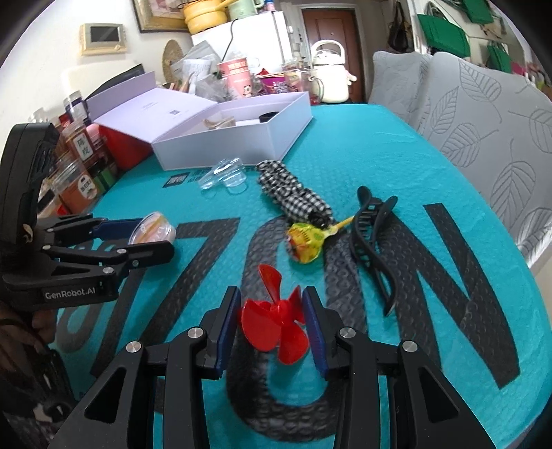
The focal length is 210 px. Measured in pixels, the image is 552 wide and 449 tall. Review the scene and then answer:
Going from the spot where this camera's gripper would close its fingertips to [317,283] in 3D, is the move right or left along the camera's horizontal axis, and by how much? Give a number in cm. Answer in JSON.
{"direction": "right", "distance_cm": 2.9}

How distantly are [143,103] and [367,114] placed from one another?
49.5 centimetres

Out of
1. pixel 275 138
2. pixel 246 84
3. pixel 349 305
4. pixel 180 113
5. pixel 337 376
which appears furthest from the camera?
pixel 246 84

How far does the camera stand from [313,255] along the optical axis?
0.14 metres

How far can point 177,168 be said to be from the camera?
322 mm

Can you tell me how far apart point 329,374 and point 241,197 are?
0.19 m

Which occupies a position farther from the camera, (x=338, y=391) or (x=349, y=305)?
(x=349, y=305)

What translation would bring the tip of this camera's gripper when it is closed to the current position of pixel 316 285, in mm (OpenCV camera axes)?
(28, -4, 5)

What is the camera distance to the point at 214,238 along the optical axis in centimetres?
18.3

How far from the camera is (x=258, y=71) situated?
707 millimetres

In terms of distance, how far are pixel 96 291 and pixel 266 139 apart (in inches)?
8.95

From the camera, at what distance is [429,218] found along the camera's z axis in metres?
0.15

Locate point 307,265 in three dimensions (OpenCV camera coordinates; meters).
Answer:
(0.025, 0.021, 0.146)

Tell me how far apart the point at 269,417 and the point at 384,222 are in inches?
6.41

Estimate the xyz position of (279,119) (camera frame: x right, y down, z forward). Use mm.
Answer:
(10, -149, 244)

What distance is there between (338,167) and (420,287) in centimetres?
16.4

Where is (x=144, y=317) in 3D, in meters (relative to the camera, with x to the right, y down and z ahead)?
(-0.101, 0.065, 0.137)

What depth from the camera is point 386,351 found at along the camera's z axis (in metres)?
0.07

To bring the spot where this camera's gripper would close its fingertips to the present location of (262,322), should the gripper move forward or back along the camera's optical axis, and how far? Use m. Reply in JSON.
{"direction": "back", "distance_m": 0.028}

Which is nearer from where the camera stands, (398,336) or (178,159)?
(398,336)

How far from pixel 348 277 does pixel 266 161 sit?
132mm

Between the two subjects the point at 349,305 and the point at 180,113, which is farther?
the point at 180,113

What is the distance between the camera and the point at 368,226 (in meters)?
0.15

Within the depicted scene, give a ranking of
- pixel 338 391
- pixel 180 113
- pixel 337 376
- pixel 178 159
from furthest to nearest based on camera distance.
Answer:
1. pixel 180 113
2. pixel 178 159
3. pixel 338 391
4. pixel 337 376

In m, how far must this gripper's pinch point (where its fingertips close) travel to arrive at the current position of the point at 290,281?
0.02

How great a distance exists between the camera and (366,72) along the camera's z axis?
2546 millimetres

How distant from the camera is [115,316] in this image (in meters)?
0.14
